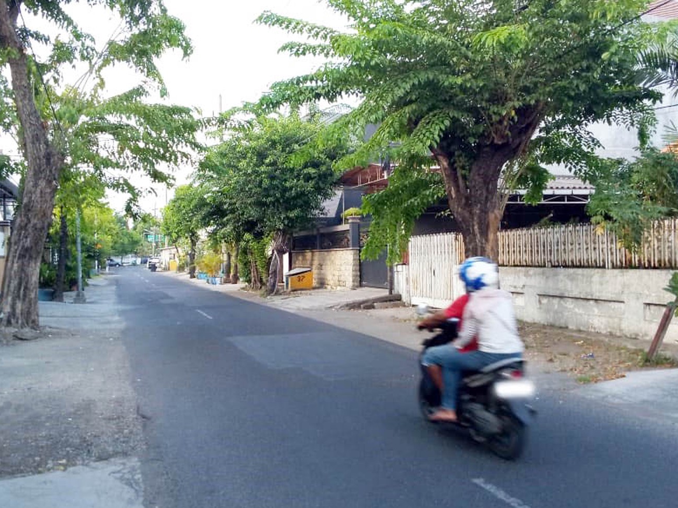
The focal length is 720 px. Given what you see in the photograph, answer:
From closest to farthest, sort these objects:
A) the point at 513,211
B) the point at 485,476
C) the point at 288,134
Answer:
the point at 485,476 < the point at 513,211 < the point at 288,134

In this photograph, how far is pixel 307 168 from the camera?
26.3 metres

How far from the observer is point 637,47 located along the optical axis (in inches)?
431

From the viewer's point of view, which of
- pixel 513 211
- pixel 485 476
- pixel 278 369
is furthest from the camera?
pixel 513 211

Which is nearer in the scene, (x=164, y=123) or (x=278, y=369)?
(x=278, y=369)

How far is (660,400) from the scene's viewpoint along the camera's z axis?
791cm

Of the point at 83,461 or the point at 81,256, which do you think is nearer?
the point at 83,461

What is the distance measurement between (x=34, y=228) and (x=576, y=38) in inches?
427

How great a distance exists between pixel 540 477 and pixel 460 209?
325 inches

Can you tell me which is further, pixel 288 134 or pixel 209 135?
pixel 288 134

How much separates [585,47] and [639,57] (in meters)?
1.80

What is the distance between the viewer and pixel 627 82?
11.9 metres

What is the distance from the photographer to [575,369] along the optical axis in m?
10.0

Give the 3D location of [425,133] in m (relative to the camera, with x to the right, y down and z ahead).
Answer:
(1.36, -1.91, 11.43)

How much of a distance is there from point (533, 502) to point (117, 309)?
20.7 meters

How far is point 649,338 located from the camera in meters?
11.1

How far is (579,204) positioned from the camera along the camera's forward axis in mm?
21800

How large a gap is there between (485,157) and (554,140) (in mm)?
1455

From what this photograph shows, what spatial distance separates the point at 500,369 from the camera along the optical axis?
19.0 ft

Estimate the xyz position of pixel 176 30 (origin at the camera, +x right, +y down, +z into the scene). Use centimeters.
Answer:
(-338, -466, 1505)

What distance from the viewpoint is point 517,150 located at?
1279cm

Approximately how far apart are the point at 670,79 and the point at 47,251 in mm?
29524

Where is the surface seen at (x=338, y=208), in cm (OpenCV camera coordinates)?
(-2, -198, 3122)
